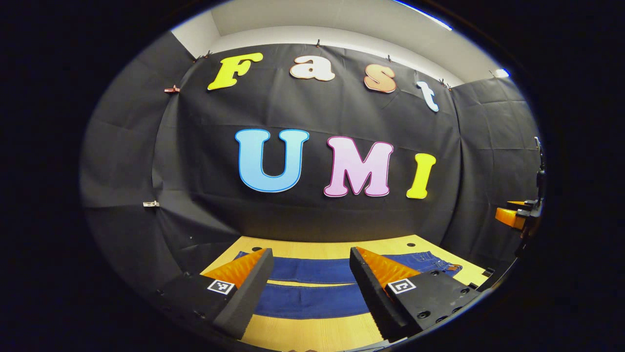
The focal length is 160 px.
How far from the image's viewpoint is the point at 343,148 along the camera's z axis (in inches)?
27.68

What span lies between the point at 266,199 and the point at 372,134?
2.040ft

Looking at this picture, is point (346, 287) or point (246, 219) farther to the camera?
point (246, 219)

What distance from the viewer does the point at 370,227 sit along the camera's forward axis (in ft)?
2.575

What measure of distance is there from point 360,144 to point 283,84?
507 millimetres

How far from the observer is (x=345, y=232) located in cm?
77.8

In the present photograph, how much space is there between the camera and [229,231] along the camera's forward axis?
28.32 inches

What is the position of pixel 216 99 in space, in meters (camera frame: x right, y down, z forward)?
(-0.500, -0.469, 0.602)

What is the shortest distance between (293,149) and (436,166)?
0.896m

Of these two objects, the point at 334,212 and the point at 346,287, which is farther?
the point at 334,212

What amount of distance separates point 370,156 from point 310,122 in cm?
34.1

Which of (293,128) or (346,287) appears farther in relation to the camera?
(293,128)

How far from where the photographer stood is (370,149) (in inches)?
28.13

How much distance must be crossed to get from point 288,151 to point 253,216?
40.7 centimetres

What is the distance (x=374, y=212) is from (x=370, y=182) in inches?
7.82

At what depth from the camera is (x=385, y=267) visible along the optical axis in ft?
0.295

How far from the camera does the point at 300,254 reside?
0.657 meters

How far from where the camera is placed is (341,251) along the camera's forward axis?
0.704m

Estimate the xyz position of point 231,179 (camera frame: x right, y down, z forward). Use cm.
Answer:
(-37.7, 0.5, 66.3)

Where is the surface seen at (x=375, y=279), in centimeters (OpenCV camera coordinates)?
(4.1, 7.3, 7.4)

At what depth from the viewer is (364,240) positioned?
799 millimetres
